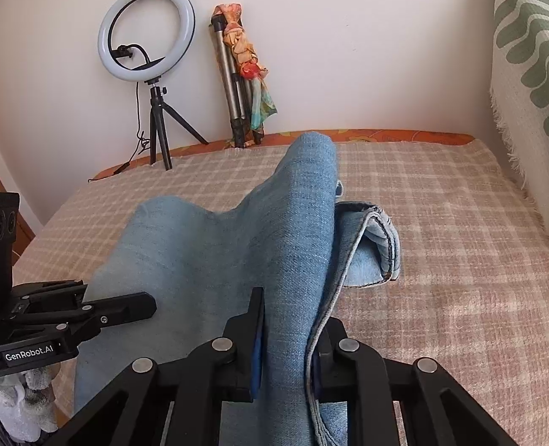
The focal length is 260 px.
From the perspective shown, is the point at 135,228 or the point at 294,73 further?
the point at 294,73

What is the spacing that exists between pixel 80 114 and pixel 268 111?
69.4cm

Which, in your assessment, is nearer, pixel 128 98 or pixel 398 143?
pixel 398 143

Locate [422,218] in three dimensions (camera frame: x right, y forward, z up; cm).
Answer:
(18.5, 28.8, 0.7)

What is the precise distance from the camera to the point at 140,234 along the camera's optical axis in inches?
8.26

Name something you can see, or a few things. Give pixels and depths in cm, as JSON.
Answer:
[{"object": "checked bed", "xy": [466, 254], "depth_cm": 23.1}]

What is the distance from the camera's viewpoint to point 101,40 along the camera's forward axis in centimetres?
40.3

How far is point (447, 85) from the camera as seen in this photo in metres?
0.40

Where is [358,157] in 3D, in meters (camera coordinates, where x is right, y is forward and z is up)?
(0.146, 0.427, 0.114)

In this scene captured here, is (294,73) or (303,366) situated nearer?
(303,366)

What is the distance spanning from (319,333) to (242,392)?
0.03 metres

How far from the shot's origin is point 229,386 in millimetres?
63

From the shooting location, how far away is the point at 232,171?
47.5cm

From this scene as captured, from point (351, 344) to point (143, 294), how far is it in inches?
5.42

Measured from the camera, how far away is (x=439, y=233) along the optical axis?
10.37 inches

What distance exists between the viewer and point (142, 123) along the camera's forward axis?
64.7cm

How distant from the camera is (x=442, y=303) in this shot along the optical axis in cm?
19.9

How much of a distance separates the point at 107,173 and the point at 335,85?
742mm
